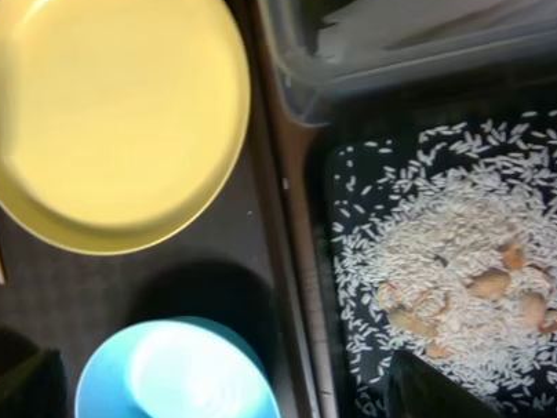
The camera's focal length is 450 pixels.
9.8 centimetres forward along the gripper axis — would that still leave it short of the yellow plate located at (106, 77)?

yes

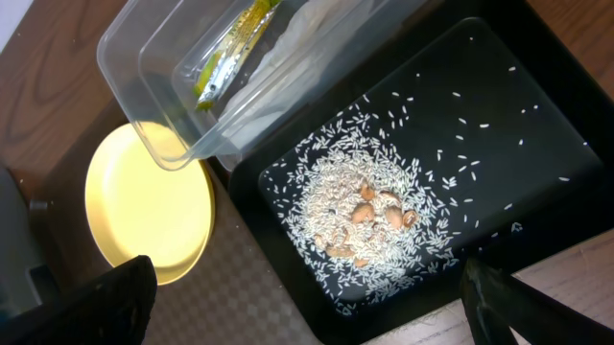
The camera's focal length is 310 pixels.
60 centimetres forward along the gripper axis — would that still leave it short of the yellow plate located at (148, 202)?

no

